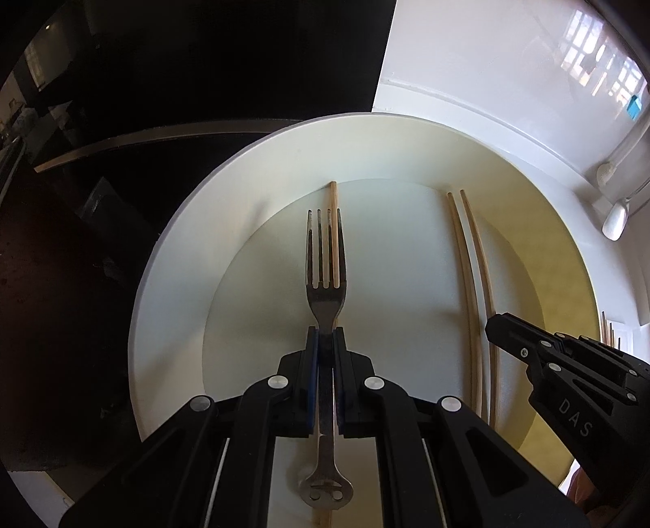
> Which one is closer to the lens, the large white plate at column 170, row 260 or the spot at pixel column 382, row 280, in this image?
Closer: the large white plate at column 170, row 260
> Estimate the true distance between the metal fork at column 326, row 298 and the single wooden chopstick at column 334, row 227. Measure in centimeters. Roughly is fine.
The distance is about 5 cm.
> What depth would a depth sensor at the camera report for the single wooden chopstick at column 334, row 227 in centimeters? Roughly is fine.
Roughly 16 cm.
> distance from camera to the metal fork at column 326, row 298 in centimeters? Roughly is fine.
About 14 cm from the camera.
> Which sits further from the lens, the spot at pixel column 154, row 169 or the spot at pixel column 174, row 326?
I think the spot at pixel column 154, row 169.
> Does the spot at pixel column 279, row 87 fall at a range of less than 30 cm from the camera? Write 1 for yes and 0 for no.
1
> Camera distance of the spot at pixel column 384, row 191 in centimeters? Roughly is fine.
Maybe 18 cm.
